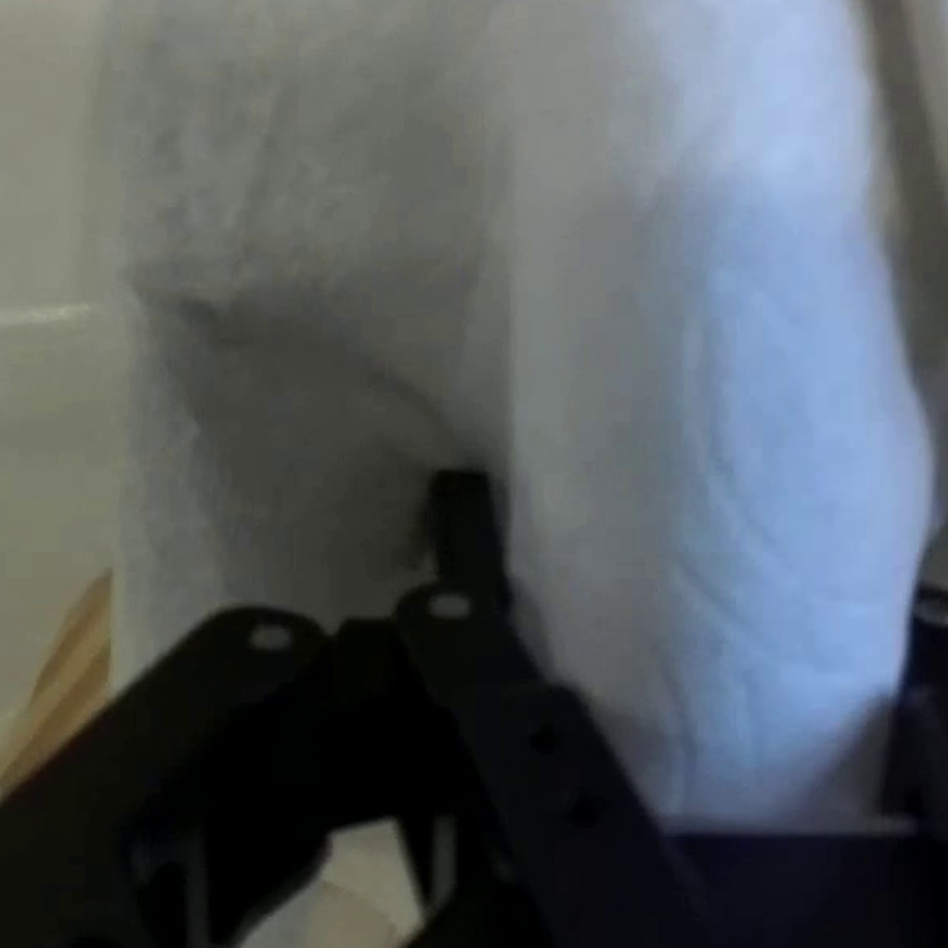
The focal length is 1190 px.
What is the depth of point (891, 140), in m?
0.135
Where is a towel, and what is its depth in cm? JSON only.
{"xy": [491, 131], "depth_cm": 13.7}
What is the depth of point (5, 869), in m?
0.089
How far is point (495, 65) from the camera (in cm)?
13.3
